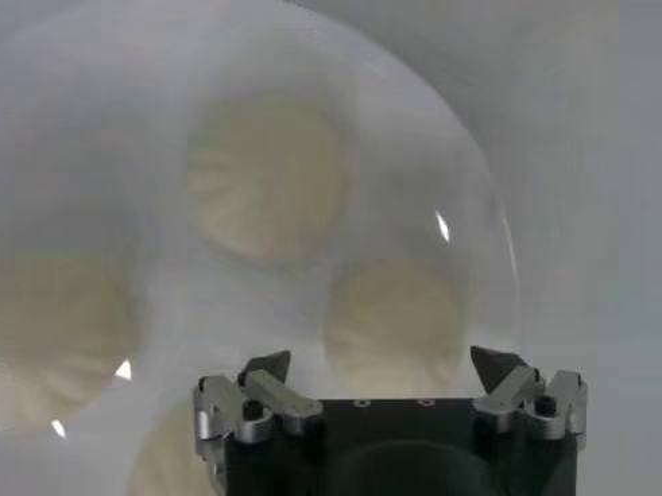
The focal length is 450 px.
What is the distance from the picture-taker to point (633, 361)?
0.980 ft

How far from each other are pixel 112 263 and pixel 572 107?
0.937ft

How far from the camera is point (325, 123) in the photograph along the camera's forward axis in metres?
0.238

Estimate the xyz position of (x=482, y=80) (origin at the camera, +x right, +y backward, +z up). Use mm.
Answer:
(92, -264, 102)

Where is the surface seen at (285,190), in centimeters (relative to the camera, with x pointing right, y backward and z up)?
(-2.4, -24.1, 3.0)

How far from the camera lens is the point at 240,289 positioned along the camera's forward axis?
24.1 centimetres

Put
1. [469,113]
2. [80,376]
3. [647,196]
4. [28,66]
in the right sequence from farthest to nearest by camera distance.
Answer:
[647,196] > [469,113] > [80,376] > [28,66]

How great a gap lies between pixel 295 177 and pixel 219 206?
4.3 cm

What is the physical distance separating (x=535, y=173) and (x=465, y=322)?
0.348 ft

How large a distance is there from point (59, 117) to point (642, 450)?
42.2 centimetres

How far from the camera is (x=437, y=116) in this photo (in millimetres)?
234

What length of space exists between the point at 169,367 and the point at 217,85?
14.5cm

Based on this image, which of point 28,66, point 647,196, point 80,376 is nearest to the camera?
point 28,66

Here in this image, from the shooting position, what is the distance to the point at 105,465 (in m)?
0.232

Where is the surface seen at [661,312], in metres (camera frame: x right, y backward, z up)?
(0.238, -0.300, -0.046)

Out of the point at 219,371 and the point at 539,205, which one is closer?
the point at 219,371

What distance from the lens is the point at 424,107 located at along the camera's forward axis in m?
0.233

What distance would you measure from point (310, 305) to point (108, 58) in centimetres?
15.2

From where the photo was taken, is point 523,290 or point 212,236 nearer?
point 212,236

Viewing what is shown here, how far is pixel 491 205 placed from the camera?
24.1 cm

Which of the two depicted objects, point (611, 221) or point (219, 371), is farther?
point (611, 221)

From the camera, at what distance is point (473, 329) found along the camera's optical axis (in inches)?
10.11

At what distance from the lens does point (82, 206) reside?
0.222 meters
